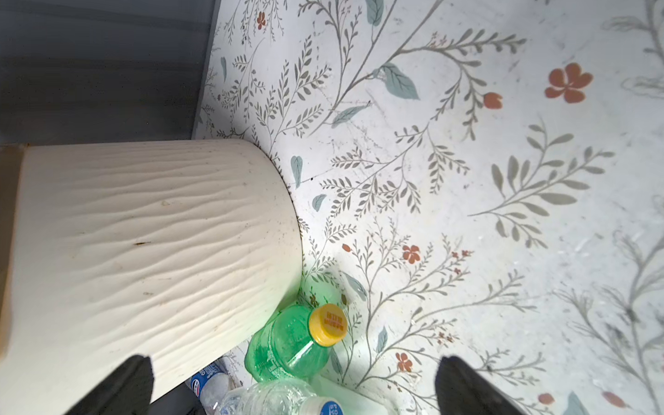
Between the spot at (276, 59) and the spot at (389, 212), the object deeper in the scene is the spot at (276, 59).
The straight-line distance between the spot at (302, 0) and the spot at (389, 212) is 180 mm.
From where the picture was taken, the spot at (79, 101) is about 361 mm away.
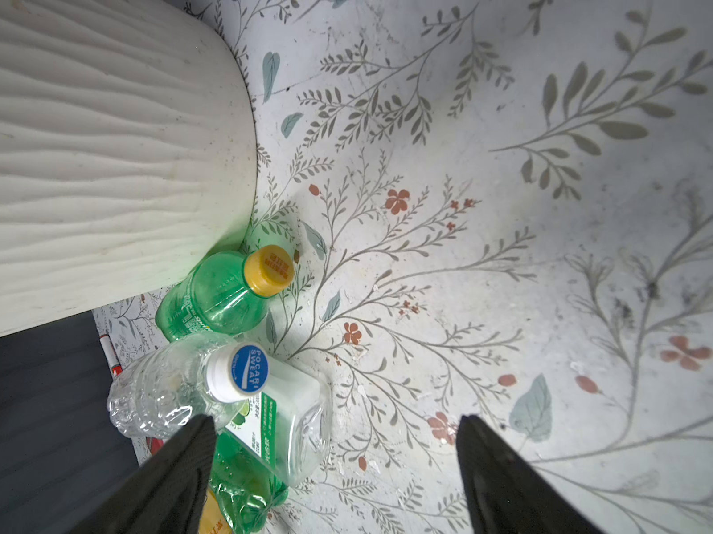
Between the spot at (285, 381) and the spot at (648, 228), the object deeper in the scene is the spot at (285, 381).
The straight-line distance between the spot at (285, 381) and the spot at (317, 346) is 33 mm.
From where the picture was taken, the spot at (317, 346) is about 232 mm away.
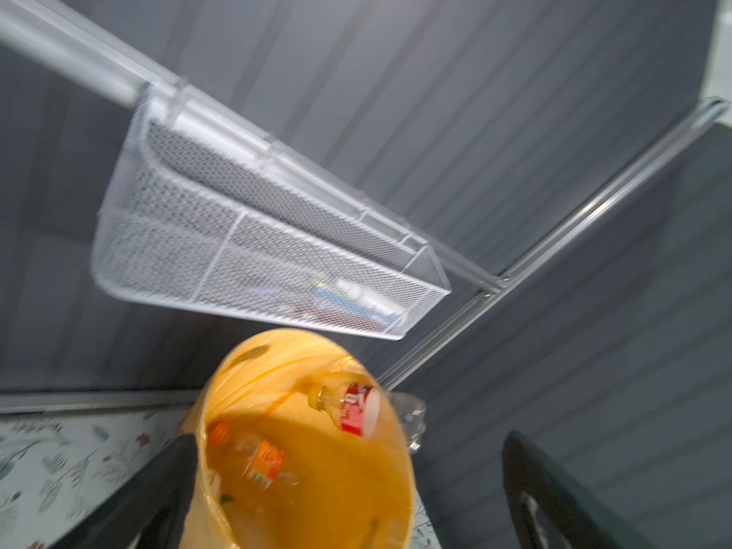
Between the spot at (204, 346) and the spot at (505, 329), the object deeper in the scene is the spot at (505, 329).
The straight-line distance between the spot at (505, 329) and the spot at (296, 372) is 540 mm.
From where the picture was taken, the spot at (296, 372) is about 448 mm away.
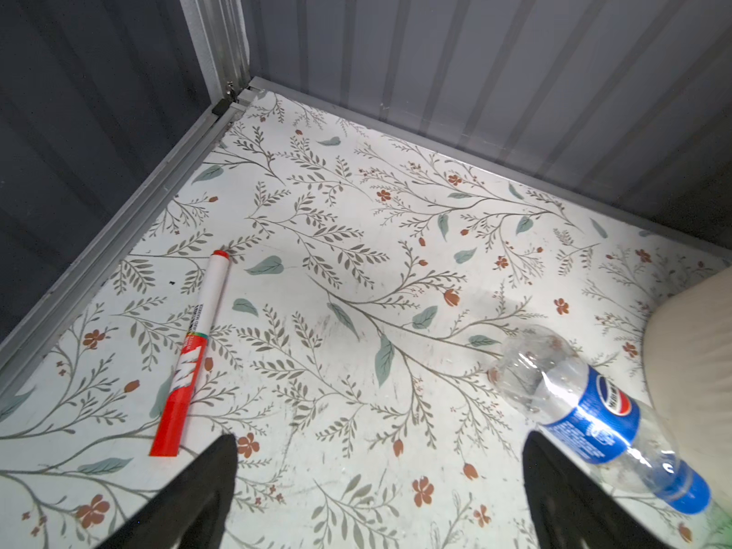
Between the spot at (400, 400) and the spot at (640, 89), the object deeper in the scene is the spot at (640, 89).
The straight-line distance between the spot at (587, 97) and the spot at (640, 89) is 46 mm.
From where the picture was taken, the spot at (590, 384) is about 210 mm away.
